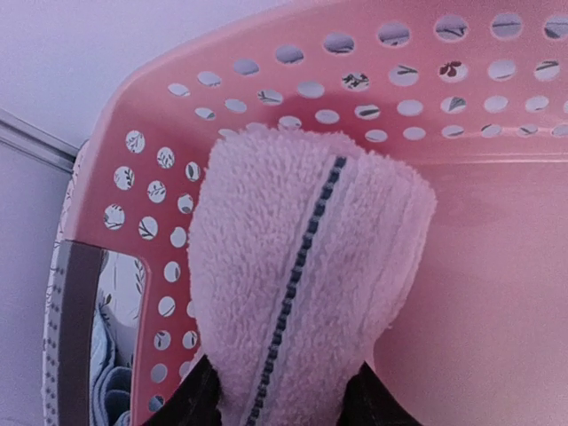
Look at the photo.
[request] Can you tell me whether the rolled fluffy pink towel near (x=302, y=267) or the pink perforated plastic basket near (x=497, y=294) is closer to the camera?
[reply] the rolled fluffy pink towel
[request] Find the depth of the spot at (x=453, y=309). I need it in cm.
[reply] about 9.7 centimetres
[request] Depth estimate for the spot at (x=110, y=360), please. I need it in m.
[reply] about 0.165 metres
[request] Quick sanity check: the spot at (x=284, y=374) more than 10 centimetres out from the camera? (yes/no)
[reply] no
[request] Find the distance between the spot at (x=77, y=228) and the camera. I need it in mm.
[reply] about 90 millimetres
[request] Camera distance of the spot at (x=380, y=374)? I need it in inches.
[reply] about 4.0 inches
